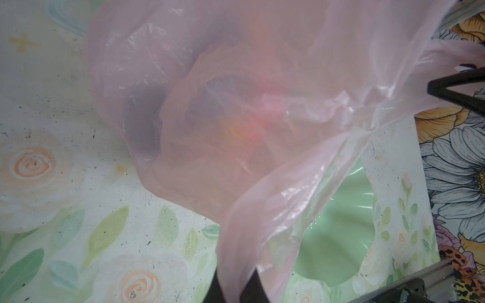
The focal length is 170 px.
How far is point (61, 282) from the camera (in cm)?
18.0
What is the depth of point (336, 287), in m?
0.33
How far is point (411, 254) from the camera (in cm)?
45.6
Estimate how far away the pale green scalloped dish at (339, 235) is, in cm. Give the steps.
Real size: about 19.5 cm
Edges: (317, 279), (367, 178)
Apparent size = sqrt((367 - 317)^2 + (279 - 178)^2) = 113 px
Distance from the camera = focal length * real size / apparent size = 170 * 19.5 / 113 = 29.3 cm
